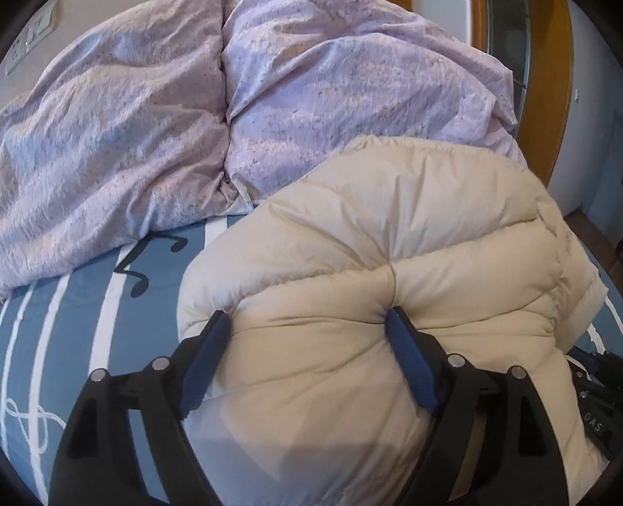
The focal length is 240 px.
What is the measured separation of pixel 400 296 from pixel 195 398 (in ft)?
0.340

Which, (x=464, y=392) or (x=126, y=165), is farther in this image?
(x=126, y=165)

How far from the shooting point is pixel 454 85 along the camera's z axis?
22.4 cm

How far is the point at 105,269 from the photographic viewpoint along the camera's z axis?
0.751ft

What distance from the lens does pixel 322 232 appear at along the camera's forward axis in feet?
0.395

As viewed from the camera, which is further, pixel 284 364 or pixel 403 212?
pixel 403 212

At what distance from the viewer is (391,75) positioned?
0.714ft

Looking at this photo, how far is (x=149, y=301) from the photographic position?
0.200 metres

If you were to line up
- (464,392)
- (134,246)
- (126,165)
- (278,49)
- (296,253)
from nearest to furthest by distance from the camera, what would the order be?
(464,392)
(296,253)
(278,49)
(126,165)
(134,246)

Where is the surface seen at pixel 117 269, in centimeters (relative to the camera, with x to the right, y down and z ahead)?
(-24.1, 2.1, 22.9)

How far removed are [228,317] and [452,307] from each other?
0.114 meters

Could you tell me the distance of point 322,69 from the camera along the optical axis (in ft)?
0.699

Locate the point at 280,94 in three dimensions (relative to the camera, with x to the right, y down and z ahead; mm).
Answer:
(-36, -186, 240)

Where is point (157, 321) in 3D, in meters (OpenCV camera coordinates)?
(-0.142, 0.063, 0.185)

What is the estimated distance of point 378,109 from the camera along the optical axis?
0.782 ft

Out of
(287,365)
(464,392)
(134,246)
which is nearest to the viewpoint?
(464,392)

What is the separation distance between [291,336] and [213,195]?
0.754ft

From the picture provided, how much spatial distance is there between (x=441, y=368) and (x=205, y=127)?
31.8 centimetres

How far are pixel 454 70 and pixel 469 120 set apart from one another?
76 mm

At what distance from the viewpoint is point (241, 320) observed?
0.112 metres

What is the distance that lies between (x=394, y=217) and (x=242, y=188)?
0.217 m

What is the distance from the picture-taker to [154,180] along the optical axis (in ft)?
0.762
